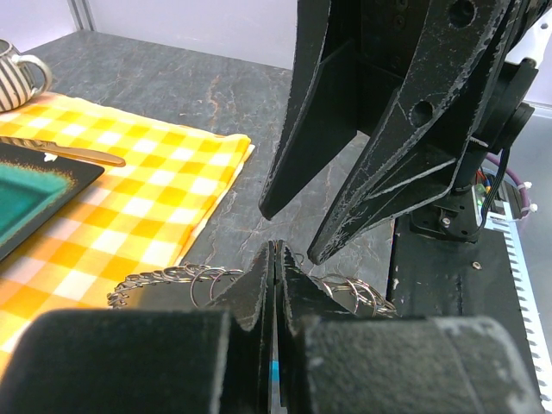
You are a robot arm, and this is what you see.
In terms of depth, which comes first from the camera: pixel <139, 254> or pixel <10, 147>?
Pixel <139, 254>
Tell me the distance between pixel <281, 95> and pixel <383, 335>.
About 573 millimeters
Pixel <281, 95> or pixel <135, 197>, farther from camera?
Pixel <281, 95>
Which is closer to the camera if you compare pixel <383, 335> and pixel <424, 287>?
Pixel <383, 335>
Can you estimate how far pixel <424, 287> is from pixel <139, 254>?
About 266 millimeters
Not the pixel distance, the real one: how far is pixel <10, 147> from pixel <89, 234>?
About 165 millimeters
From where this photo was taken, how far away is pixel <89, 234>?
About 324 millimeters
